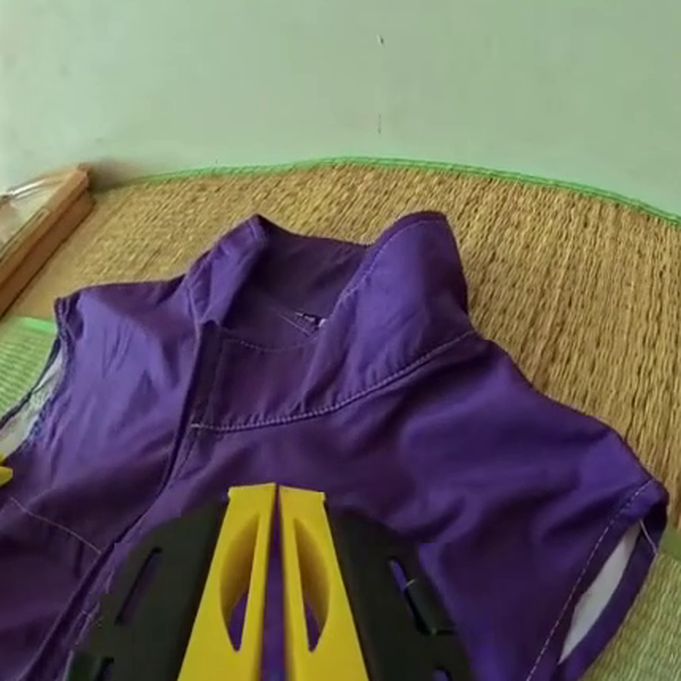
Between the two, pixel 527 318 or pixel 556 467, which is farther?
pixel 527 318

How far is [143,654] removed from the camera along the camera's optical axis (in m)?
0.06

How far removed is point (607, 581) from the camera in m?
0.17

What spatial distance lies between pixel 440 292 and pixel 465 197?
180 millimetres

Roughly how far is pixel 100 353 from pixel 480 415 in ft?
1.02

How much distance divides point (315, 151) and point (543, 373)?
36.0cm

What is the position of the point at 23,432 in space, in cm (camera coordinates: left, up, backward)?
(29.0, -6.4, -33.9)

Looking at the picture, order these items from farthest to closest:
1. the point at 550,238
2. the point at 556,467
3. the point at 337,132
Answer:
1. the point at 337,132
2. the point at 550,238
3. the point at 556,467

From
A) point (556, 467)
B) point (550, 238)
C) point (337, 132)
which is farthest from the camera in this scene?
point (337, 132)

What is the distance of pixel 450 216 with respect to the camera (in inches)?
14.96

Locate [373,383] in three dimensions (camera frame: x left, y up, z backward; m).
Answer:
(-0.019, -0.023, -0.254)

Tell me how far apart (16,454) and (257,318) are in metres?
0.25

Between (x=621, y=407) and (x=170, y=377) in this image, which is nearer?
(x=621, y=407)

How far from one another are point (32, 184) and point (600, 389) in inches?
36.40

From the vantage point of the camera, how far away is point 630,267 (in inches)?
12.02

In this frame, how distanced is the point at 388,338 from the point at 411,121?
10.66 inches

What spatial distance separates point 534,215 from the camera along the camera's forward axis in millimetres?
362

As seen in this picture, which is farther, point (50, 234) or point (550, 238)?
point (50, 234)

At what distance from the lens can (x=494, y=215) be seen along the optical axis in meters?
0.37

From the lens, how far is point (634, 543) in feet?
0.58

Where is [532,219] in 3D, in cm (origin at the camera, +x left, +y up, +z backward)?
(-15.4, 10.6, -35.8)

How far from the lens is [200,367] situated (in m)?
0.30

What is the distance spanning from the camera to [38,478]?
28.6cm
